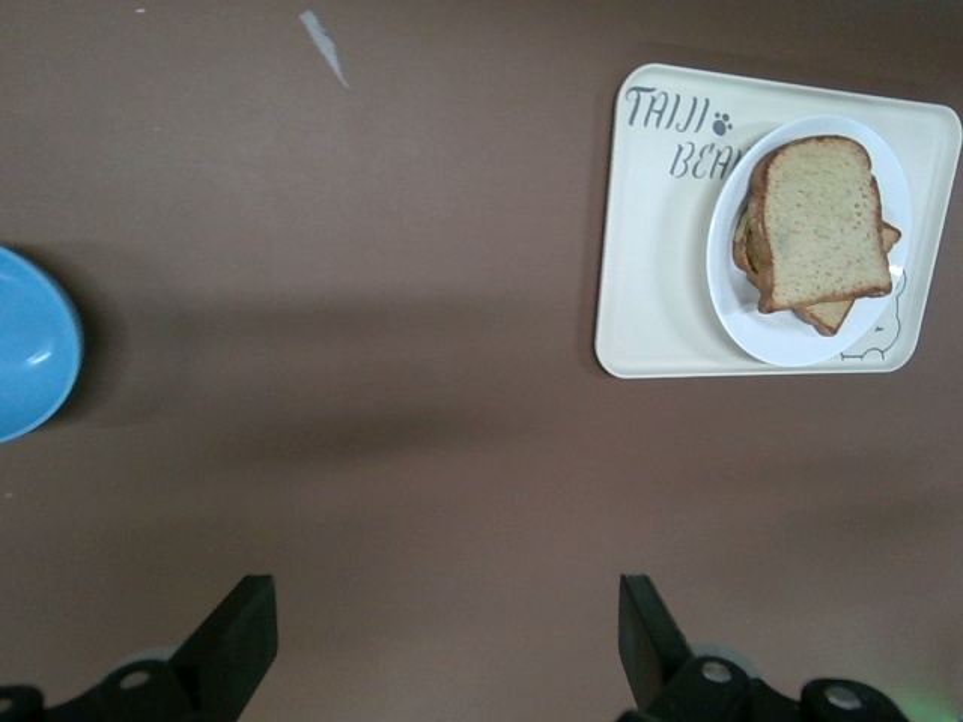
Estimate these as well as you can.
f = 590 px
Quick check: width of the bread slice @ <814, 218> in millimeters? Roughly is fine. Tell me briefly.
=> Measured across, the bread slice @ <814, 218> comes to 112 millimetres.
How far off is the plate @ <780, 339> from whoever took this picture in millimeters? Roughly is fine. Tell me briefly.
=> The plate @ <780, 339> appears at a camera distance of 574 millimetres.
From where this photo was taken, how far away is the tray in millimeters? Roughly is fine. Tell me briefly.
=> The camera is separated from the tray by 496 millimetres.
